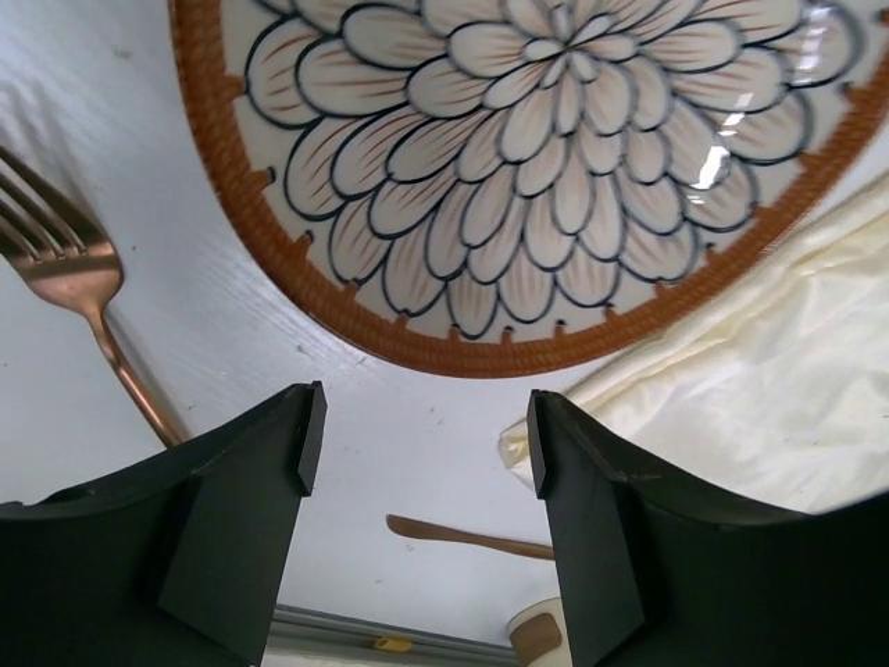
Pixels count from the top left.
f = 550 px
| the plate near (542,153) forward distance from tips along the approach axis | 2.9 inches |
| left or right from the jaws to the plate near (542,153) | right |
| range to the knife near (466,538) | 14.1 inches |
| required lateral move for the knife near (466,538) | right |
| finger-to-fork near (84,299) gap | 4.3 inches |
